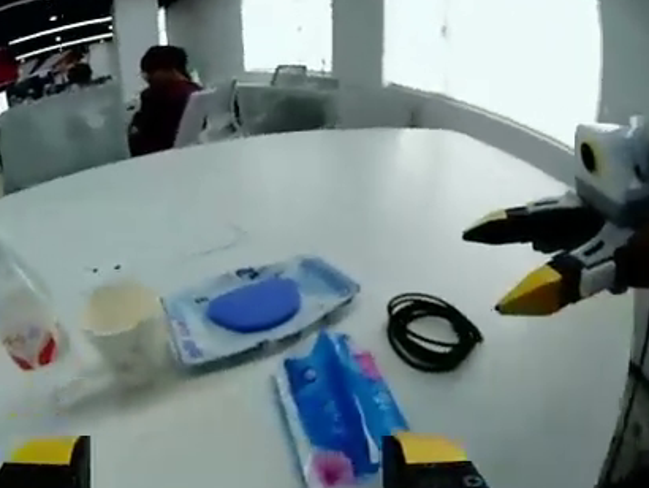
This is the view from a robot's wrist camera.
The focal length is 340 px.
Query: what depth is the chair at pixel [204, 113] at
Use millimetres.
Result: 1516 millimetres.
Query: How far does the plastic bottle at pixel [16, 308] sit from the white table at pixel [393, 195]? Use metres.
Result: 0.654 metres.
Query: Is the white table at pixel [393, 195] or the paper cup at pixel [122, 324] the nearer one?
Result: The paper cup.
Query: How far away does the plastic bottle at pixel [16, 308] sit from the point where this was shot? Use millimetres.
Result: 157 millimetres.
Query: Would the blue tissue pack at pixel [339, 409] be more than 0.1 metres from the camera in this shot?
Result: Yes.
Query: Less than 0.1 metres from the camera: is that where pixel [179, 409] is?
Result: No.
